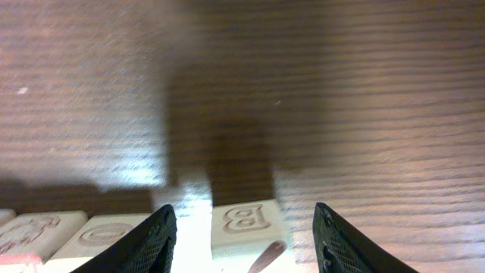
fingers-to-white block at pixel [251, 243] vertical offset, tool frame (cm; use signs: + is down): +0.1
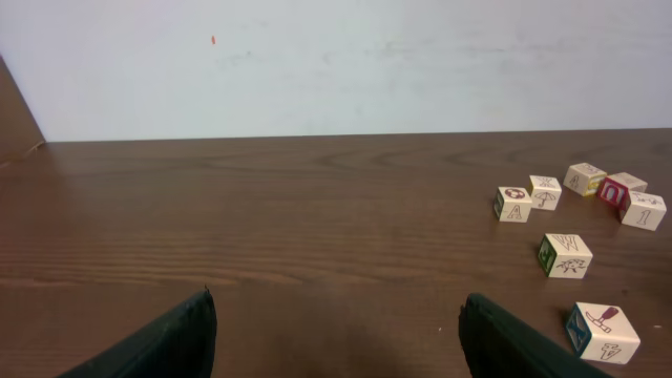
fingers-to-white block at pixel [603, 335] vertical offset, tool frame (cm; positive means down): +12.1
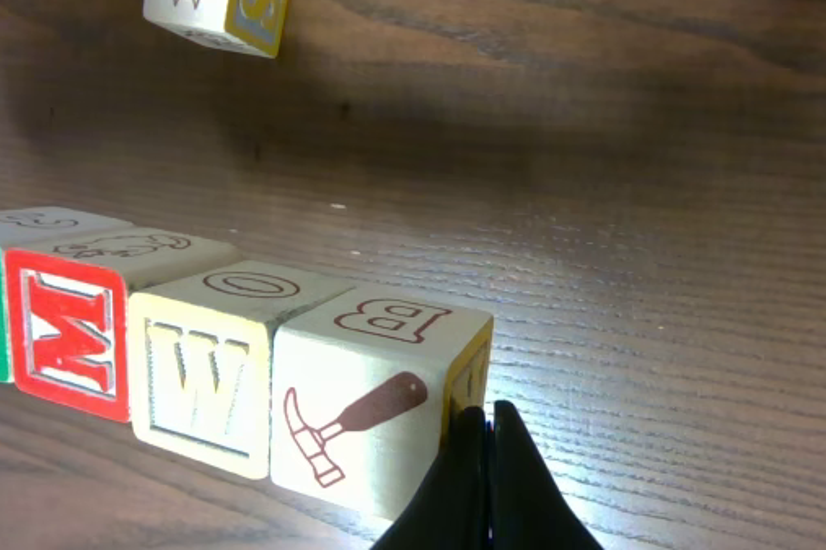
fingers-to-red block vertical offset, tool frame (cm; count down as positive): -2.2
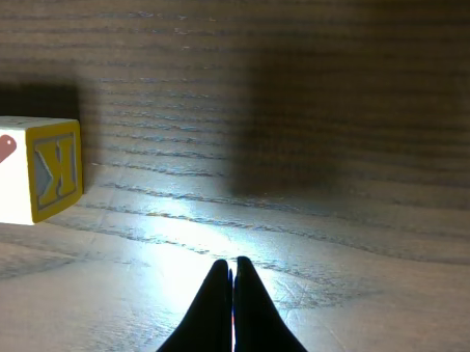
fingers-to-white block at pixel [6, 158] vertical offset, tool frame (cm; positive means down): -3.2
